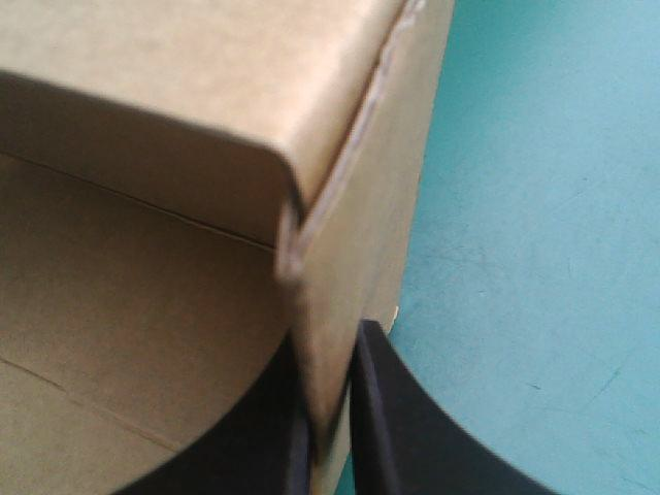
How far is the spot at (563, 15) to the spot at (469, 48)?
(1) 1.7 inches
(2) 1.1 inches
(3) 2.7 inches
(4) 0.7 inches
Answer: (3)
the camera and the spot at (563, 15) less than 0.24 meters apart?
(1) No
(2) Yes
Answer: (1)
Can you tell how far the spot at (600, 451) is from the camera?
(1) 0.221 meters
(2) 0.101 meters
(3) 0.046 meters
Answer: (1)
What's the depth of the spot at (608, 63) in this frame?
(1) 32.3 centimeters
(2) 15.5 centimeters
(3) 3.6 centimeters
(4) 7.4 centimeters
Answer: (1)
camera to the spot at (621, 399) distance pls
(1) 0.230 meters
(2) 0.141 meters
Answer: (1)
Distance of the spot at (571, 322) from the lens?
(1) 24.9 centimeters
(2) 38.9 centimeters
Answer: (1)
